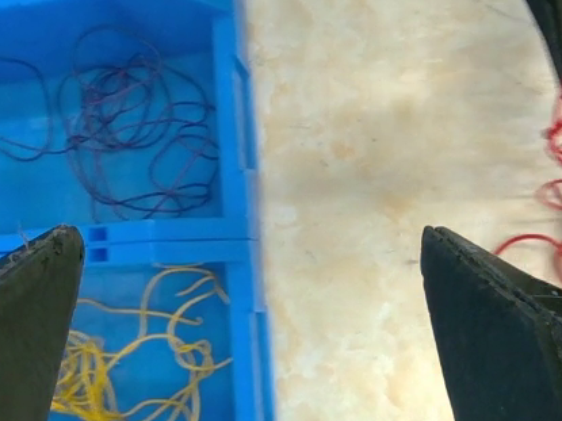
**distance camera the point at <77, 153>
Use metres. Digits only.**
0.43

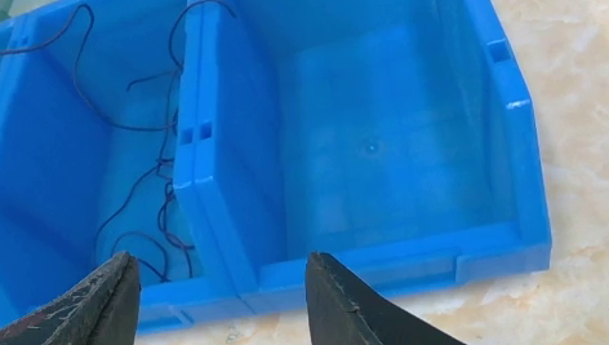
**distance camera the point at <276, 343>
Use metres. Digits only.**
0.33

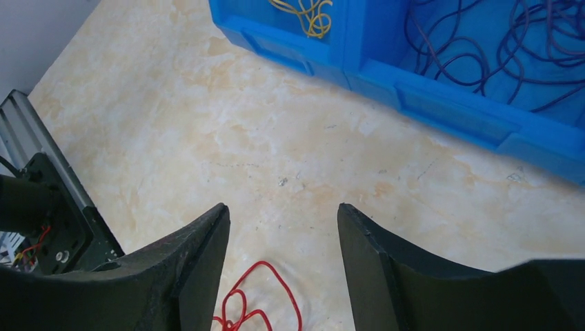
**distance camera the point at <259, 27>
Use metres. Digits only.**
0.26

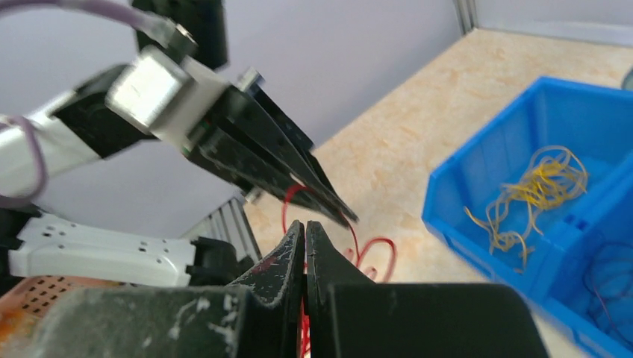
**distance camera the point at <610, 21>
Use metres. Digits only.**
0.56

